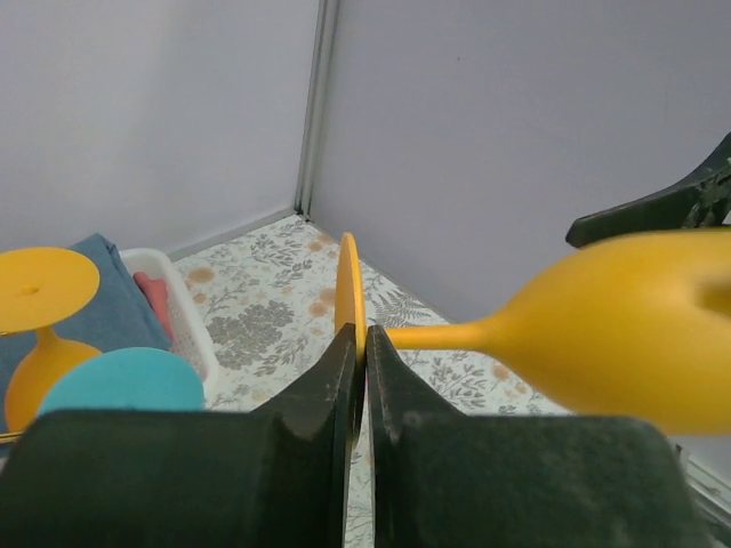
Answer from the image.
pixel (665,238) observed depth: 16.0 centimetres.
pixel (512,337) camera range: 15.8 centimetres.
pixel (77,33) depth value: 49.7 centimetres.
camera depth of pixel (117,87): 56.0 centimetres.
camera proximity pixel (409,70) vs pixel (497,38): Pixel (497,38).
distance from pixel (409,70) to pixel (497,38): 14.9 centimetres.
